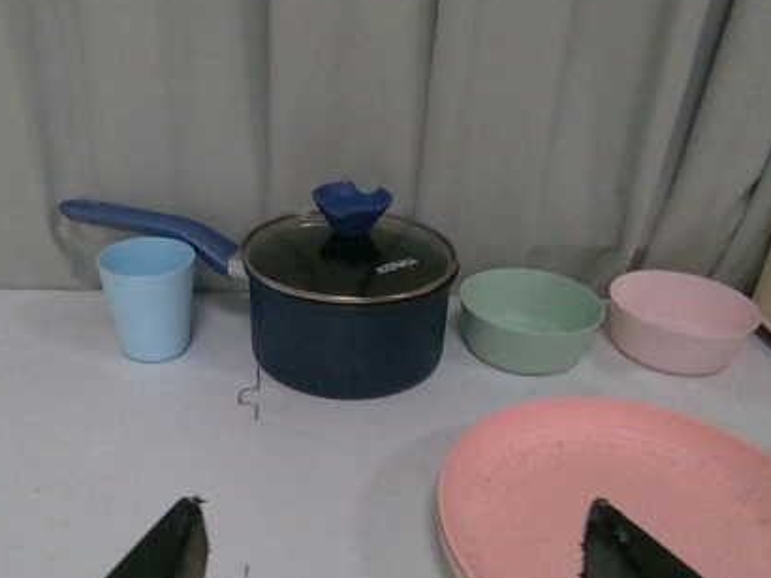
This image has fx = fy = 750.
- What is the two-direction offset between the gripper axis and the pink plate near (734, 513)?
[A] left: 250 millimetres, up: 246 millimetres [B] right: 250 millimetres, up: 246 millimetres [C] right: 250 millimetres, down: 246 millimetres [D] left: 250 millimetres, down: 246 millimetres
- [C] right: 250 millimetres, down: 246 millimetres
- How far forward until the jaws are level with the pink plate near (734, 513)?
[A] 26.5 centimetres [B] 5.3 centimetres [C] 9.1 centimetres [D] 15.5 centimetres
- [A] 26.5 centimetres
